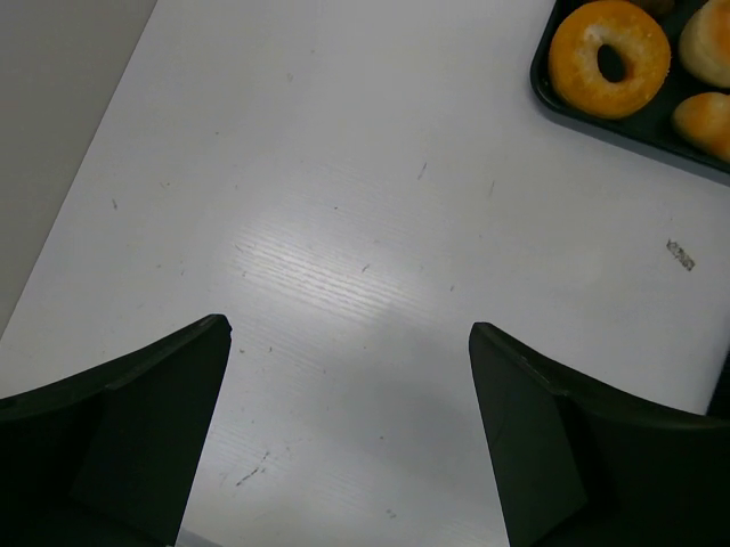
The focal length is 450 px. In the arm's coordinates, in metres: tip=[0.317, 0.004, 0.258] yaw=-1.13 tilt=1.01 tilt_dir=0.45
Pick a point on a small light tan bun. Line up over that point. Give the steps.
Small light tan bun: pixel (706, 123)
Going straight down, the gripper lands at: (364, 333)
Gap right in the image ≈ 0.287 m
Gap up in the image ≈ 0.177 m
Image right, in the arm's axes = (cos(yaw), sin(yaw)) = (cos(-1.13), sin(-1.13)) = (0.427, -0.904)
Image up, in the arm's axes = (-sin(yaw), cos(yaw)) = (0.904, 0.427)
Move = gap right * image right + gap up * image up = 0.287 * (0.427, -0.904) + 0.177 * (0.904, 0.427) = (0.283, -0.184) m
Goal = tip + move = (0.317, 0.004) + (0.283, -0.184) = (0.600, -0.180) m
Distance to move = sqrt(0.283^2 + (-0.184)^2) = 0.338 m
Already lined up (within 0.02 m)? 0.338 >= 0.02, so no
